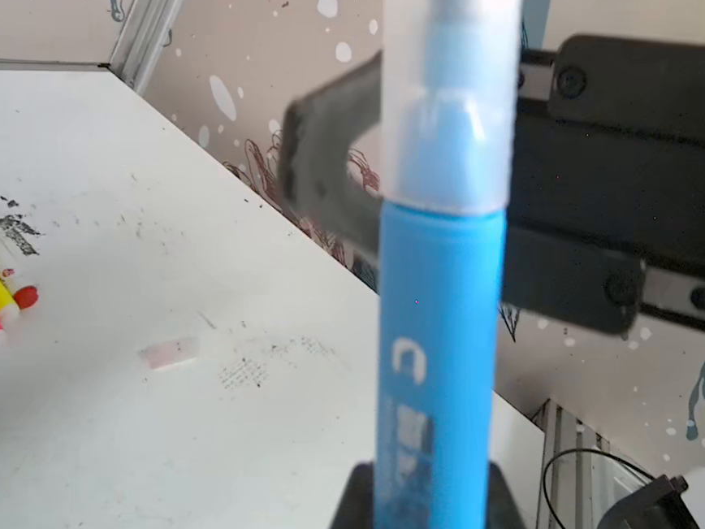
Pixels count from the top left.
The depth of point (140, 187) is 60.2 centimetres.
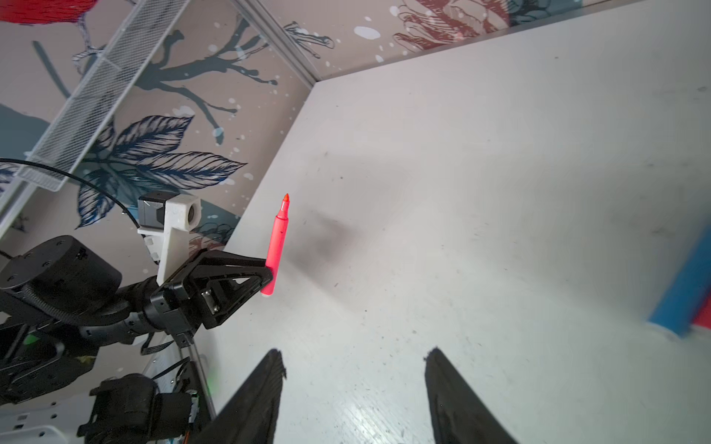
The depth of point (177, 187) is 63.4 centimetres.
